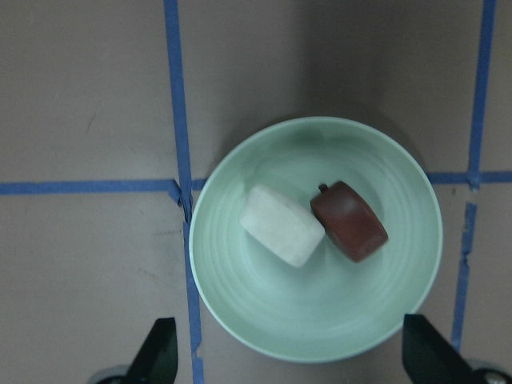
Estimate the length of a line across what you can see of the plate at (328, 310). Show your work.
True span ≈ 19.8 cm
Edges: (226, 329), (404, 150)
Span in pixels = √((404 - 226)² + (329 - 150)²) = 252 px
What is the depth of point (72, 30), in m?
0.27
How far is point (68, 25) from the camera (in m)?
0.27
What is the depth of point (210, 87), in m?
0.28
